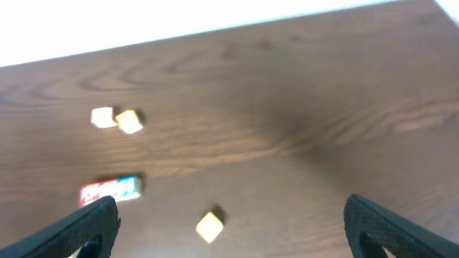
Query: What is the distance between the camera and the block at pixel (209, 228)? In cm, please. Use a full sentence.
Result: The depth of the block at pixel (209, 228) is 35.7 cm.
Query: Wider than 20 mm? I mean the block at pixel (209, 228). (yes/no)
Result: yes
